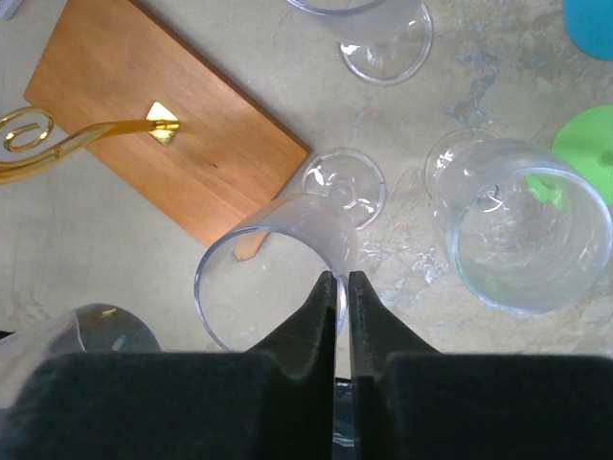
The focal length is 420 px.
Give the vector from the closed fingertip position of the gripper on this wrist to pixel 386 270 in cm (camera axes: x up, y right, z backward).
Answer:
(-1.7, 5.6, -20.3)

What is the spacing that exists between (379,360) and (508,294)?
0.110m

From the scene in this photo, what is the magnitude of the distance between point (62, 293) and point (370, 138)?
343 millimetres

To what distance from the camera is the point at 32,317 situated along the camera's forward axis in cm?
45.8

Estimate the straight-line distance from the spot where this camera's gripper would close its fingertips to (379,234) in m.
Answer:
0.202

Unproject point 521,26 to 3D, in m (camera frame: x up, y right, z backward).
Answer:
(0.143, 0.151, -0.279)

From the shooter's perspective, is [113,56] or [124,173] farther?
[124,173]

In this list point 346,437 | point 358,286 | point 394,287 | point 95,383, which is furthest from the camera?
point 346,437

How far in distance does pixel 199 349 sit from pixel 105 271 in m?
0.117

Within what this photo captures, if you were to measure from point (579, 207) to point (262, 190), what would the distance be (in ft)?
0.773

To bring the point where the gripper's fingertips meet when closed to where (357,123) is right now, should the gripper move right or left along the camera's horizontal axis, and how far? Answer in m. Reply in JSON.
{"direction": "right", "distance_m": 0.027}

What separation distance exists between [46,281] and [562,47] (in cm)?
50.1

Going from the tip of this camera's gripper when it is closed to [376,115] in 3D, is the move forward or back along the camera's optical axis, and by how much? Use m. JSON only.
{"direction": "forward", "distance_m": 0.170}

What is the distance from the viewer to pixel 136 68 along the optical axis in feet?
1.093

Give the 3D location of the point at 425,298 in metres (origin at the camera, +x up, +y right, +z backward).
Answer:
(-0.059, 0.103, -0.350)

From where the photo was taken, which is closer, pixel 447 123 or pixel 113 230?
pixel 447 123

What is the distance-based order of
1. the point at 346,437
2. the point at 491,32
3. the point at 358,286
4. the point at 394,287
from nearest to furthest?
the point at 358,286
the point at 491,32
the point at 394,287
the point at 346,437

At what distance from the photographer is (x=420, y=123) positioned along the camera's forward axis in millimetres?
313

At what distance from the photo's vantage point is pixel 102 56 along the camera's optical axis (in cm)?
33.7

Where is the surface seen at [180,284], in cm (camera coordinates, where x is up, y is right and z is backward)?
(-5.1, -11.7, -40.4)

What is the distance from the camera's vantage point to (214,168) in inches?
13.43

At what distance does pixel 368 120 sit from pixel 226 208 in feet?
0.440

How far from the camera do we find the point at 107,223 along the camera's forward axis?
403 mm

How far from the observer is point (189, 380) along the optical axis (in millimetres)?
34

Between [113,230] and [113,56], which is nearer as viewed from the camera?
[113,56]

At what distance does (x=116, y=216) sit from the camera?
0.398 m

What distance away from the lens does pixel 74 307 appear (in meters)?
0.441
